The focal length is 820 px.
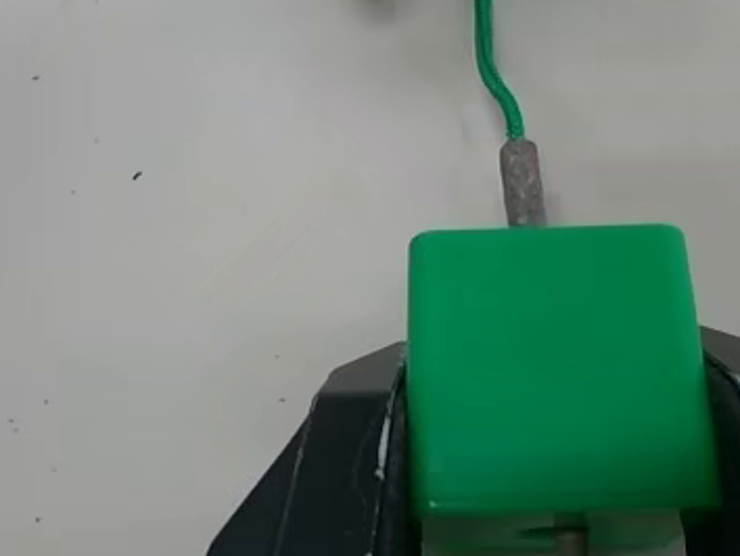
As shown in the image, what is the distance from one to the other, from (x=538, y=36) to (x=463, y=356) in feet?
0.23

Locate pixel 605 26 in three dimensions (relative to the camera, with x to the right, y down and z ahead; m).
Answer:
(0.037, -0.039, 0.125)

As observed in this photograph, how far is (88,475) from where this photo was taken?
0.11m

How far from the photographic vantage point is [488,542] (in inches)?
3.32

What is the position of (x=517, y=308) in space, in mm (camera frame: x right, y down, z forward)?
(14, 3, 78)

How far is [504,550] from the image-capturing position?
0.289ft

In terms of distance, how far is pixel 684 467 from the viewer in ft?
0.23

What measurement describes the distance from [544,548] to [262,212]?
0.06 m

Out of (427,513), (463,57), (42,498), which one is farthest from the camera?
(463,57)

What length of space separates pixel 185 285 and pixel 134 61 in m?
0.04

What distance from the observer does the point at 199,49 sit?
138 millimetres

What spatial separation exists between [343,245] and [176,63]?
46 millimetres

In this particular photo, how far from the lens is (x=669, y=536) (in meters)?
0.08

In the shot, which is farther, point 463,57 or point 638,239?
point 463,57

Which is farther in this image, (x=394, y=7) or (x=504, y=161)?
(x=394, y=7)

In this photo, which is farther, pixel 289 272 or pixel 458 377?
pixel 289 272

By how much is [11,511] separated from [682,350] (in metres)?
0.08

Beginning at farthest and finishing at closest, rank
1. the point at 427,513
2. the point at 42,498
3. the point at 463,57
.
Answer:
the point at 463,57 > the point at 42,498 > the point at 427,513

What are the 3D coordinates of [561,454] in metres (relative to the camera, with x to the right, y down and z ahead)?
(0.017, 0.016, 0.071)

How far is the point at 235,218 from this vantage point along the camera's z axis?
0.396 ft

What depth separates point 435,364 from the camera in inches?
3.04

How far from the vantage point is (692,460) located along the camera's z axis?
0.07 metres
